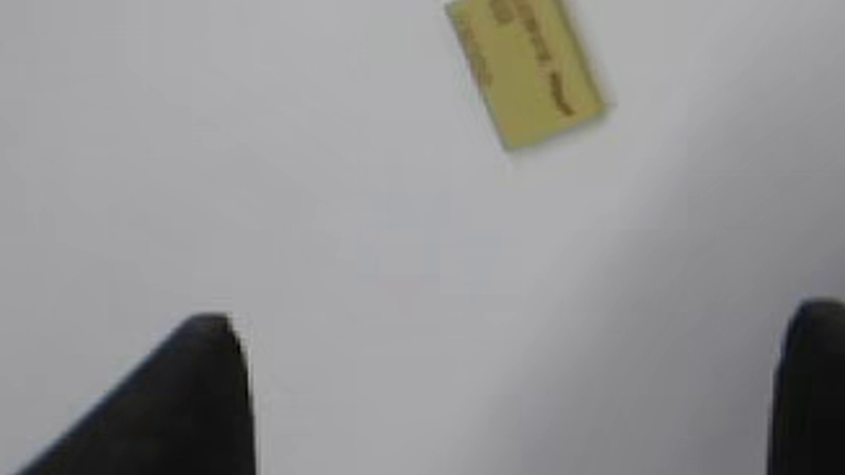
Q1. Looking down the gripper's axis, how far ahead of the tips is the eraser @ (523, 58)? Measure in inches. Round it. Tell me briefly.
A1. Measured along the approach axis, the fingertips are short of the eraser @ (523, 58) by 5 in.

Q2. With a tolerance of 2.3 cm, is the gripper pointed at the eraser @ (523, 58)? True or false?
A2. True.

